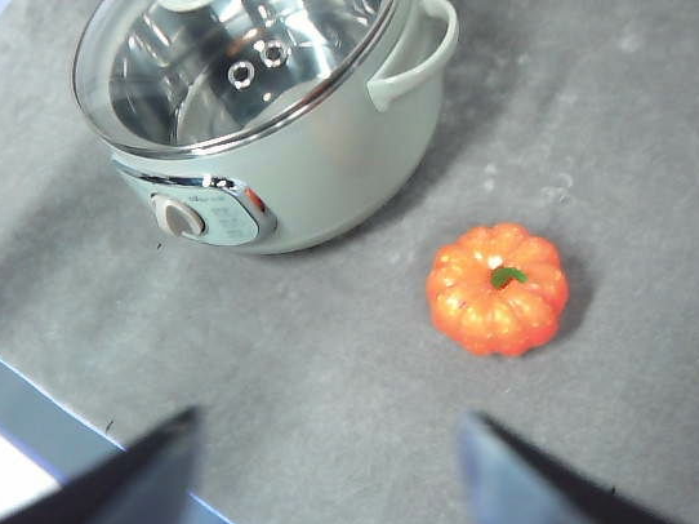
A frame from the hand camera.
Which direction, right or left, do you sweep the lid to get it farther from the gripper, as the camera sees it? left
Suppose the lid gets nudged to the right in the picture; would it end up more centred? yes
